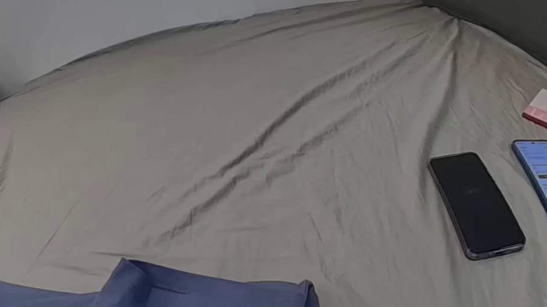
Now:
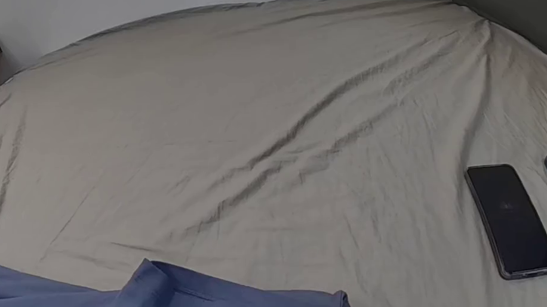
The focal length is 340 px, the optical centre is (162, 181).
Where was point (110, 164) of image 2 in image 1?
[92, 181]
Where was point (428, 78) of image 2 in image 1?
[394, 79]
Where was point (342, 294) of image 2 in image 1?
[308, 283]
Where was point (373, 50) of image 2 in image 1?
[341, 58]
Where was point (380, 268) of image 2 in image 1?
[344, 258]
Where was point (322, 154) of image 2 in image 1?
[288, 158]
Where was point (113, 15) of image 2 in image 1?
[94, 39]
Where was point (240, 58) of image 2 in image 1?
[214, 74]
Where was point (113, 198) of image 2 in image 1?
[94, 211]
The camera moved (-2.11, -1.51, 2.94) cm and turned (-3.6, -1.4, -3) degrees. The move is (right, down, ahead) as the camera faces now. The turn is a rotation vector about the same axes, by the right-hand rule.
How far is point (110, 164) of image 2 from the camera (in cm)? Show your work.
In image 1: (92, 181)
Lens distortion: small
Without the rotation = (92, 181) rotated by (3.6, 1.4, 3) degrees = (101, 156)
Disparity in x = 101 − 110 = -9 px, too small to triangulate
Estimated depth ≈ 55.4 cm
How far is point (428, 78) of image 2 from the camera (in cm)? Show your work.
In image 1: (394, 79)
Lens distortion: too large to triangulate
Estimated depth ≈ 48.0 cm
